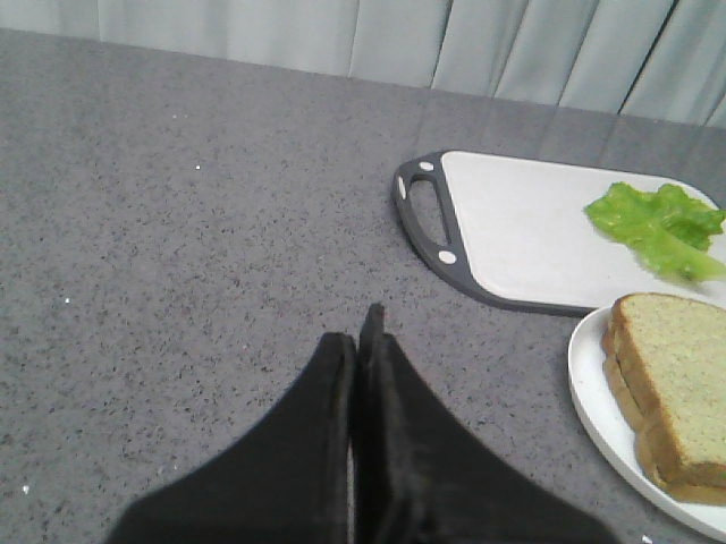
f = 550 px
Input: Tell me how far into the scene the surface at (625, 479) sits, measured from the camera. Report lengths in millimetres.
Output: 328 mm
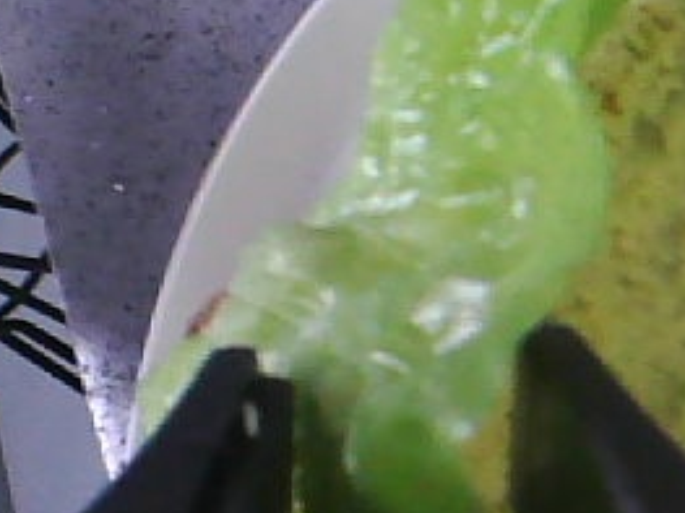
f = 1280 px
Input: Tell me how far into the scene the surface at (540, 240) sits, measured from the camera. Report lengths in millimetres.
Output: 107 mm
